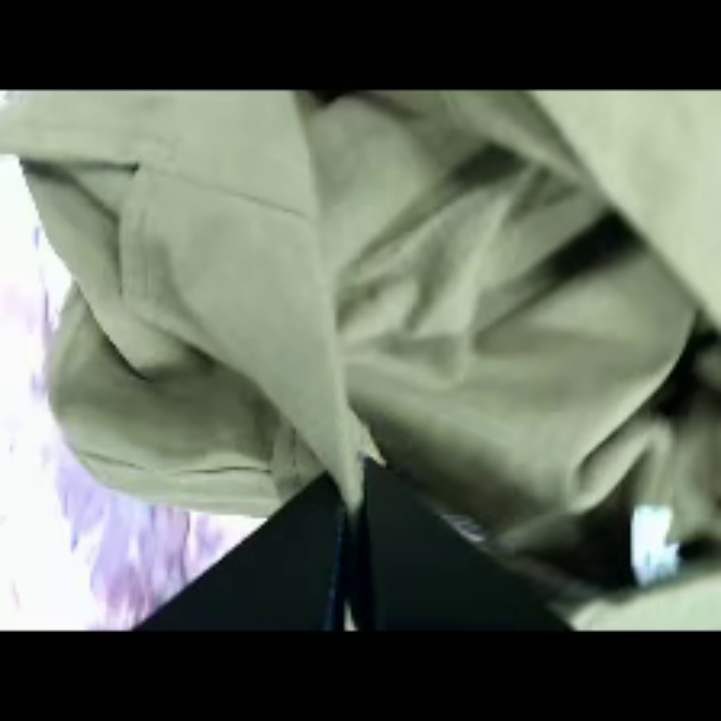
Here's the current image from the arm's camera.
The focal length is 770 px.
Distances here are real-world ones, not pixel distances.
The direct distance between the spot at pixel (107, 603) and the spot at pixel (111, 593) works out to 0.5 centimetres.
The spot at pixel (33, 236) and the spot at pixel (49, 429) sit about 6.8 centimetres from each other.
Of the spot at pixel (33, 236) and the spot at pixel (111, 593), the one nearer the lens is the spot at pixel (33, 236).
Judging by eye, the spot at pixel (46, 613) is 29.6 centimetres from the camera.
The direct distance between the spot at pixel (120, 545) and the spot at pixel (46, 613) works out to 4.2 centimetres.
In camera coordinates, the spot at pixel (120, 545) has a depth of 28.9 centimetres.
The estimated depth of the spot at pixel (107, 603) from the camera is 29.7 centimetres.
